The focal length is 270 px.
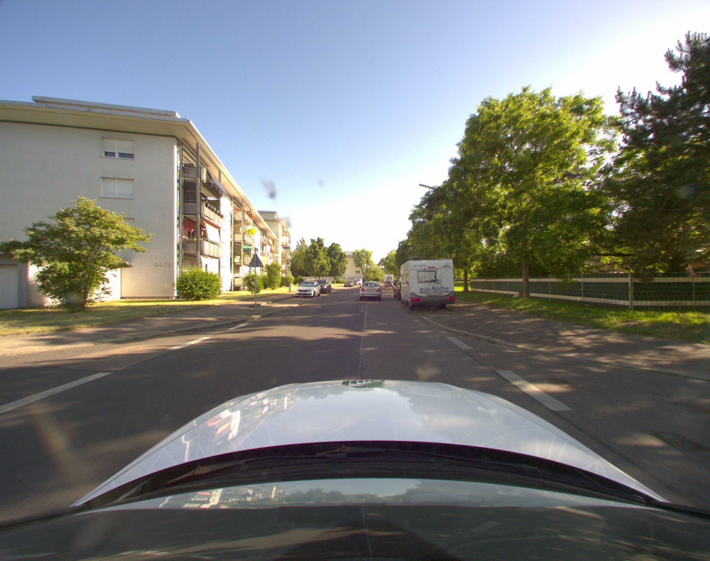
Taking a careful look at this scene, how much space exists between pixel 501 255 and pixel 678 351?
61.6 ft

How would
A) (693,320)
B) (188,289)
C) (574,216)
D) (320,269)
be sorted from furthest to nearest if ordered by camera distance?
(320,269) > (188,289) > (574,216) > (693,320)

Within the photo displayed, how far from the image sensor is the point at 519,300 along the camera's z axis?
46.4ft

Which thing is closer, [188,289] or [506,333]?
[506,333]

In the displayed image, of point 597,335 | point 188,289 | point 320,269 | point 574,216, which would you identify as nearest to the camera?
point 597,335

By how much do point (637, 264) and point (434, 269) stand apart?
25.5ft

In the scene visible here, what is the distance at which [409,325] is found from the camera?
9.18 m

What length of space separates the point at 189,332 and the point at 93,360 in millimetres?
3205

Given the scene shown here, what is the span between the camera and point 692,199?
6585mm

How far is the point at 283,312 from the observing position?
44.8ft

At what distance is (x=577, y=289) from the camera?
14.5 metres

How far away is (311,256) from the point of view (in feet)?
169

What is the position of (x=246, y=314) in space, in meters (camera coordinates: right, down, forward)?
(-5.20, 1.60, 12.14)

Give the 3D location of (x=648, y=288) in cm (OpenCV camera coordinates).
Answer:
(1238, 41, 1141)

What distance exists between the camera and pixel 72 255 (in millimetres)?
10487

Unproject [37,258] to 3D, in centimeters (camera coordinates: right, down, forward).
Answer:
(-1143, -69, 943)

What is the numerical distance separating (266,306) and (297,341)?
10387 millimetres

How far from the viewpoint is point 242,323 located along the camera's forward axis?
10065mm

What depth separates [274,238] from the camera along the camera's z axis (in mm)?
66989

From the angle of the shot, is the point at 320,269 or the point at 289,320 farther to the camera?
the point at 320,269

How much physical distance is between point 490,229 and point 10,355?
17.6 meters

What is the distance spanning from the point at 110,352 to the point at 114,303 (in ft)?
40.9
